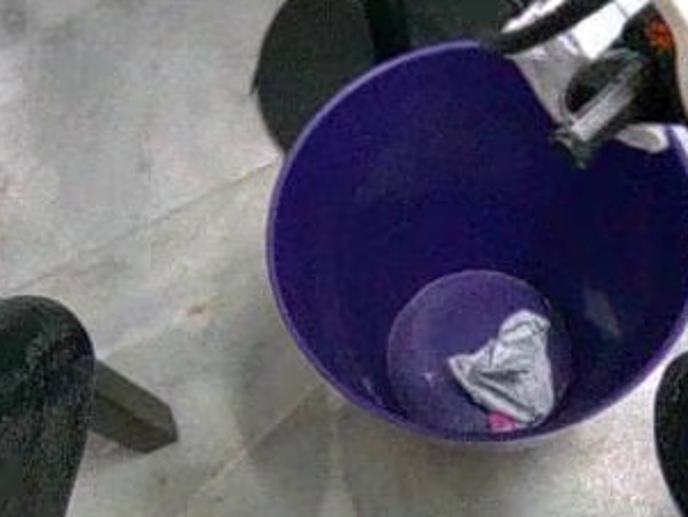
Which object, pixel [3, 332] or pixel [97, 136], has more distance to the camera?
Pixel [97, 136].
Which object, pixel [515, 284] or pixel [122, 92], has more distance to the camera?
Pixel [122, 92].
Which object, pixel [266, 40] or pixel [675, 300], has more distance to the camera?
Pixel [266, 40].
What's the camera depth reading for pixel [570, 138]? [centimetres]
Around 28 centimetres.
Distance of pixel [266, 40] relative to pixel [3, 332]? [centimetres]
Around 88 centimetres.
